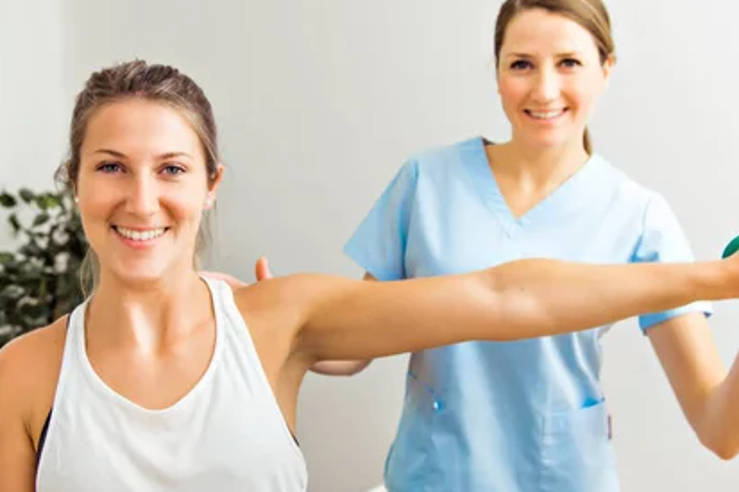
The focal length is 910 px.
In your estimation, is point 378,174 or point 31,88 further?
point 31,88

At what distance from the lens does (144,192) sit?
3.73 ft

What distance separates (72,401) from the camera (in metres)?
1.15

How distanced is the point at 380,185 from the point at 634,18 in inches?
33.9

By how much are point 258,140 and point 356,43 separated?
0.48 meters

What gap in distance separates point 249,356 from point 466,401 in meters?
0.40

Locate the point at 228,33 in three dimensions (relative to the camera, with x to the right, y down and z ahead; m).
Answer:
(-0.46, -0.69, 2.92)

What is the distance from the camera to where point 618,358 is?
2204 millimetres

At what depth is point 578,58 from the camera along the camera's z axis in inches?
54.8

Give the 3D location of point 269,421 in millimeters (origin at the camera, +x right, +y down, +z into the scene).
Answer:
(-129, 225, 1166)

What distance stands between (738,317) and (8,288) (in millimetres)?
2227

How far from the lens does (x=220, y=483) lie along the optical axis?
1.13m

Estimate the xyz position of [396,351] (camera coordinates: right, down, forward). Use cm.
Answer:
(4, 15, 125)

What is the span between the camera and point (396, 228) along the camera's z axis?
1.54 m

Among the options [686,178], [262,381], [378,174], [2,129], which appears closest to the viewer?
[262,381]

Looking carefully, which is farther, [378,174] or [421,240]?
[378,174]

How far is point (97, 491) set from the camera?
3.63 ft

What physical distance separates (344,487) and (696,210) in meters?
1.39

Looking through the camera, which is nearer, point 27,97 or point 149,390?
point 149,390

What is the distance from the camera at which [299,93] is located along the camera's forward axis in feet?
9.04

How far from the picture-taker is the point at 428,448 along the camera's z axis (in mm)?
1461

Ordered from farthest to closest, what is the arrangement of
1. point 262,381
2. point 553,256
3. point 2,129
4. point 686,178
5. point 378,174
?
point 2,129, point 378,174, point 686,178, point 553,256, point 262,381

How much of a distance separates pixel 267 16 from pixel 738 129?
1471mm
